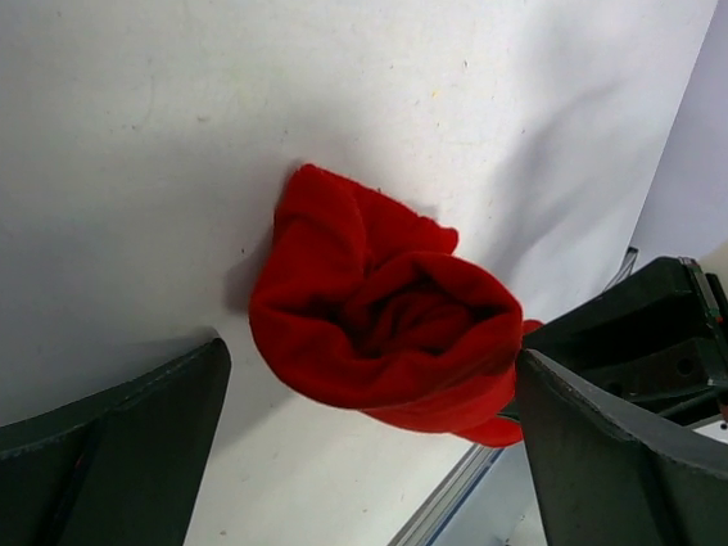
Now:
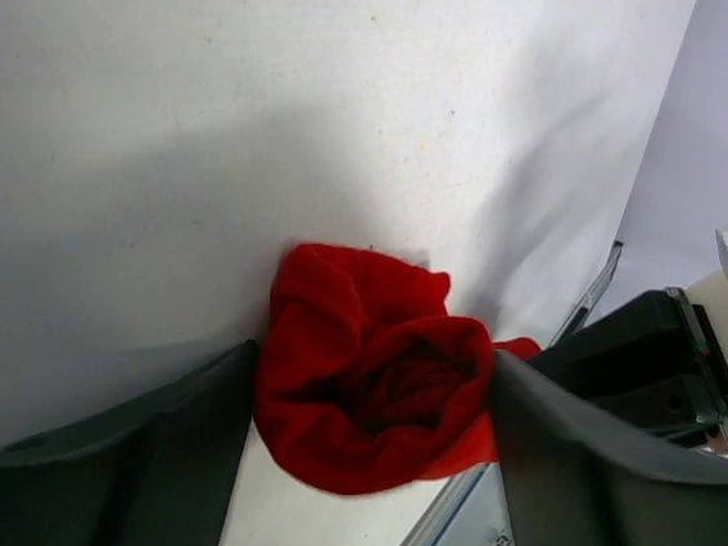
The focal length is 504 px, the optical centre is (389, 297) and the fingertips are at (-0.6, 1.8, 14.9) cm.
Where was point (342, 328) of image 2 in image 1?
[345, 249]
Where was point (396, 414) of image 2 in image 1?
[399, 344]
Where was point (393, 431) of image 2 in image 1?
[397, 354]
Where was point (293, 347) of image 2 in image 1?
[293, 265]
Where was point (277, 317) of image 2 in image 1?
[281, 236]
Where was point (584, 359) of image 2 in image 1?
[593, 327]
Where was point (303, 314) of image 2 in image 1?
[307, 232]
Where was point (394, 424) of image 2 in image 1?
[398, 350]
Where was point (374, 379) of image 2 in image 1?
[374, 309]
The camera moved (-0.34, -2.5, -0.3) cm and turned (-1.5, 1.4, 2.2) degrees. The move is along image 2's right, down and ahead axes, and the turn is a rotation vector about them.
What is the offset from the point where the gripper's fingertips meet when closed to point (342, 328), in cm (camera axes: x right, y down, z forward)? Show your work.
In image 1: (345, 249)
Lens distortion: small
Without the rotation = (345, 249) rotated by (1.5, -1.4, -2.2) degrees = (330, 237)
Parallax in y = 237 − 328 = -91 px
Pixels from centre = 237 − 297 = -60 px
Depth = (focal length × move down − pixels from centre × move ahead) / parallax = (504 × (-2.5) − (-60) × (-0.3)) / (-91) = (-1260 − 18) / (-91) = -1278 / (-91) = 14.0 cm
Right of the camera = (x − centre x) × depth / focal length = (342 − 389) × 14.0 / 504 = -1.3 cm
Down from the camera = (y − centre y) × depth / focal length = (328 − 297) × 14.0 / 504 = 0.9 cm
Offset = (right, down, depth) − fingertips = (-1.3, 0.9, 14.0) − (-0.6, 1.8, 14.9) = (-0.7, -0.9, -0.9) cm
Between the fingers? maybe
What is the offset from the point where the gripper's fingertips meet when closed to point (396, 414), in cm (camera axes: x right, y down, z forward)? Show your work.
In image 1: (399, 344)
Lens distortion: small
Without the rotation = (399, 344) rotated by (1.5, -1.4, -2.2) degrees = (388, 331)
Parallax in y = 331 − 414 = -83 px
Pixels from centre = 331 − 297 = 34 px
Depth = (focal length × move down − pixels from centre × move ahead) / parallax = (504 × (-2.5) − 34 × (-0.3)) / (-83) = (-1260 − (-10.2)) / (-83) = -1249.8 / (-83) = 15.1 cm
Right of the camera = (x − centre x) × depth / focal length = (396 − 389) × 15.1 / 504 = 0.2 cm
Down from the camera = (y − centre y) × depth / focal length = (414 − 297) × 15.1 / 504 = 3.5 cm
Offset = (right, down, depth) − fingertips = (0.2, 3.5, 15.1) − (-0.6, 1.8, 14.9) = (0.8, 1.7, 0.2) cm
Between the fingers? maybe
